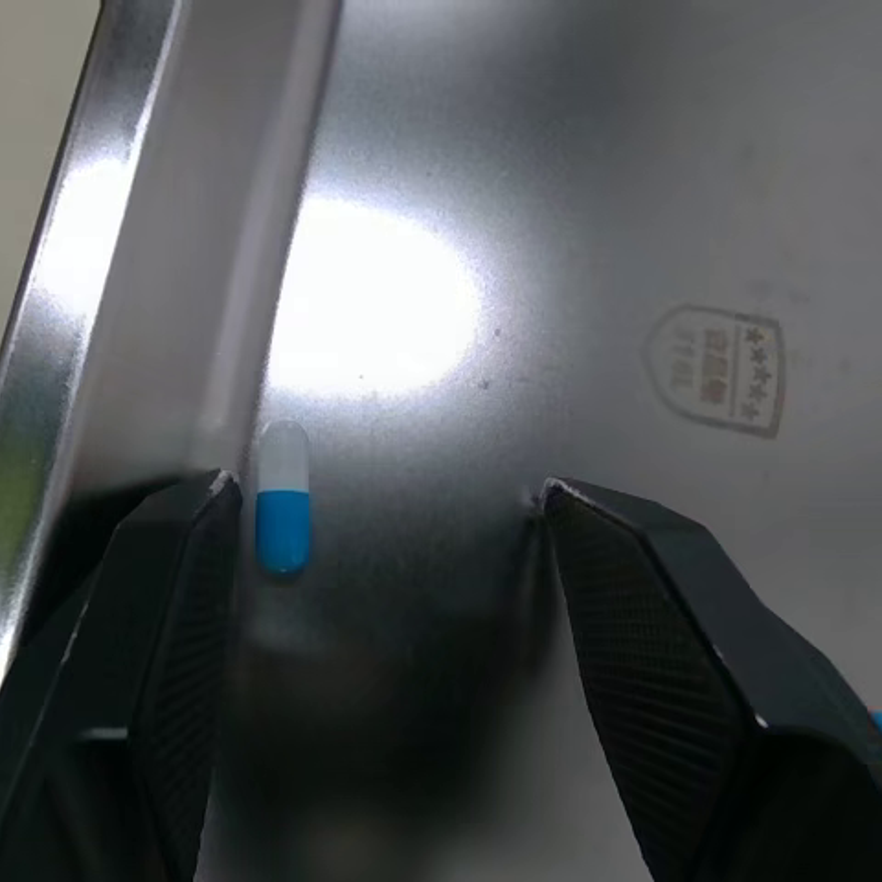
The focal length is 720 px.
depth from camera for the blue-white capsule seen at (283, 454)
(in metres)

0.105 metres.

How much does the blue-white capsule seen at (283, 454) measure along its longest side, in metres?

0.023 metres.

